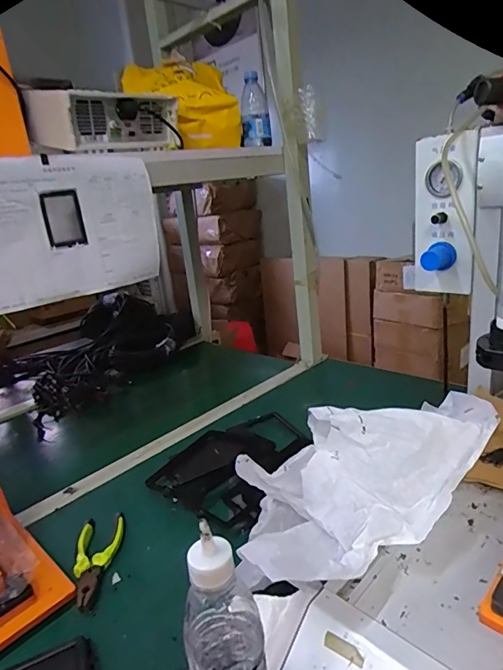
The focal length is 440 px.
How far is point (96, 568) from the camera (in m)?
0.572
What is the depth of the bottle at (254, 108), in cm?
95.6
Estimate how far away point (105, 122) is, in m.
0.736
